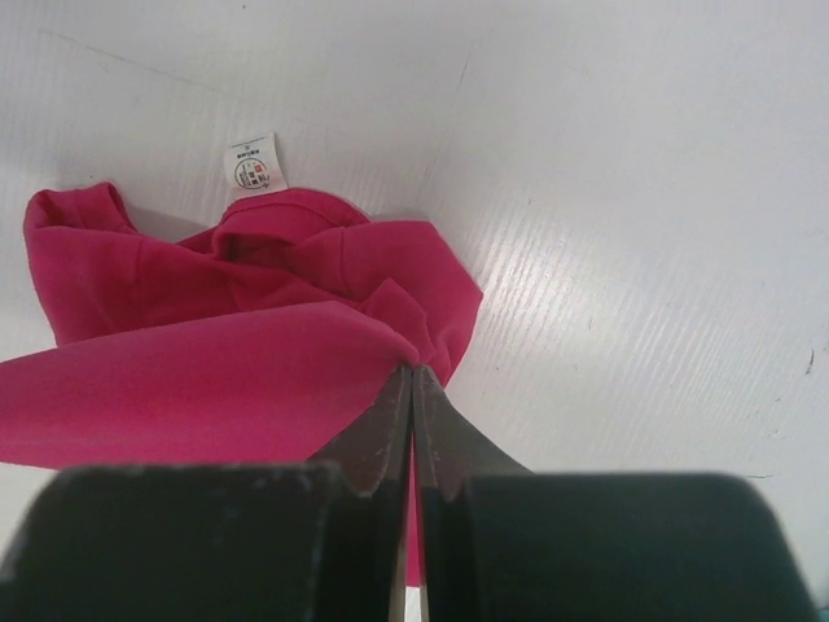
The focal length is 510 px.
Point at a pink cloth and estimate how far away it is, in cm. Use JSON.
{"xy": [237, 342], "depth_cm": 16.0}
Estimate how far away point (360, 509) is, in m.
0.04
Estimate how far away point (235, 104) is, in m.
0.23
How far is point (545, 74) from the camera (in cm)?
22.1
